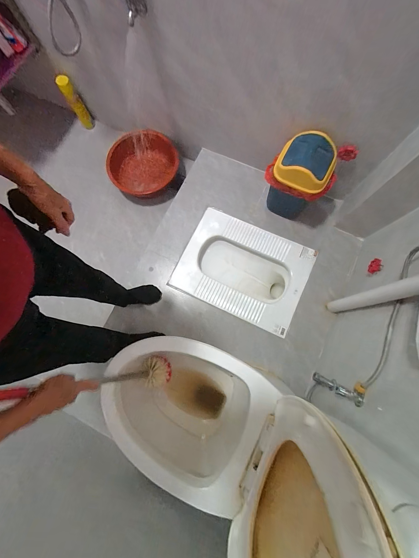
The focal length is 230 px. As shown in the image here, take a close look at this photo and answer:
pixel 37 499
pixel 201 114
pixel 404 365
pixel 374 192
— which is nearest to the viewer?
pixel 404 365

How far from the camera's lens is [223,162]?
119.7 cm

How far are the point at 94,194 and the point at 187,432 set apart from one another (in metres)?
1.239

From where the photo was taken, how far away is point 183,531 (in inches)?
26.58

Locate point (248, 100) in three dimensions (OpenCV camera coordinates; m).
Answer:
(0.161, -0.736, 0.947)

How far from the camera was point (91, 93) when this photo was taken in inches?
47.59

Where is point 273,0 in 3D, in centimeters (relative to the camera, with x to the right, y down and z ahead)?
(15.8, -69.3, 56.8)

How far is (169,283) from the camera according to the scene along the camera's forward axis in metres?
1.088

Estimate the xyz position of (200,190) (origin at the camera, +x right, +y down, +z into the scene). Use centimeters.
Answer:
(-4.6, -45.7, 119.2)

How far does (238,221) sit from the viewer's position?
115.2cm

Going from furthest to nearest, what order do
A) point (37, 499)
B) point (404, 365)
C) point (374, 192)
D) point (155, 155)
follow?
point (155, 155) > point (374, 192) > point (37, 499) > point (404, 365)

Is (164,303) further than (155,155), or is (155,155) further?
(155,155)

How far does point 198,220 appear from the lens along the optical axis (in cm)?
117.4

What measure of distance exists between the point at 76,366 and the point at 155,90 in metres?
1.142

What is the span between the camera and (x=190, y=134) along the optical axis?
3.958 feet

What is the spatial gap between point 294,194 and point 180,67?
666 mm

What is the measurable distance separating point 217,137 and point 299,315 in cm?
96.1

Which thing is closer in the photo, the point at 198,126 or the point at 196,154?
the point at 198,126

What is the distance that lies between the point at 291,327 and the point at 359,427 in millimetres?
474

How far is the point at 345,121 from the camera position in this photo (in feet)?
2.969

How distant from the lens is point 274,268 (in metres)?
1.171

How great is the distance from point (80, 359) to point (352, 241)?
121.2cm
